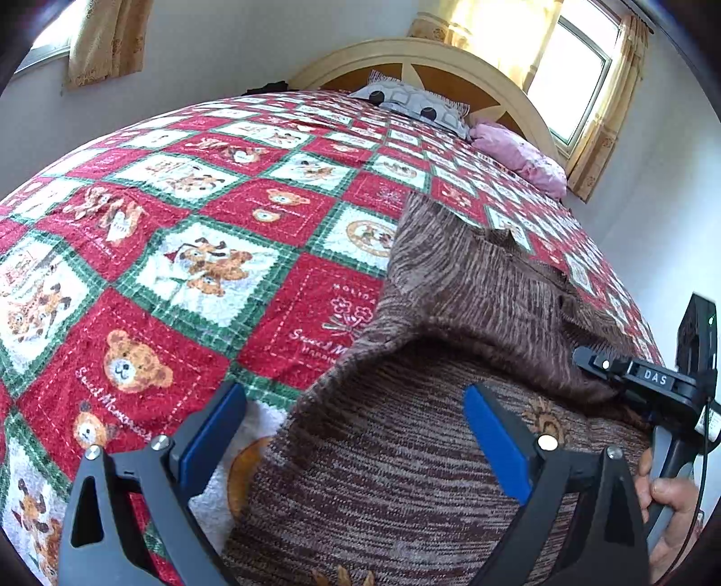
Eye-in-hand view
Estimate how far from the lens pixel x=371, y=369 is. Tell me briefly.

The distance from the camera to pixel x=371, y=369 is 12.7 centimeters.

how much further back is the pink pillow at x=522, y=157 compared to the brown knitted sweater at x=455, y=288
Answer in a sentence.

Along the optical axis, the pink pillow at x=522, y=157 is offset behind the brown knitted sweater at x=455, y=288 by 81.0 centimeters.

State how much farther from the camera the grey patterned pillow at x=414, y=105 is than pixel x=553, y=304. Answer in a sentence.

The additional distance from the camera to the grey patterned pillow at x=414, y=105, beyond pixel x=553, y=304, is 83.3 centimeters.

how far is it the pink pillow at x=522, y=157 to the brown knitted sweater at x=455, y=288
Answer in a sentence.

A string stretched from the pink pillow at x=522, y=157 to the brown knitted sweater at x=455, y=288 would measure 131.1 centimeters.

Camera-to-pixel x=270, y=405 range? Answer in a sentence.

In this image, the depth of pixel x=270, y=405 is roughly 10.6 centimeters.

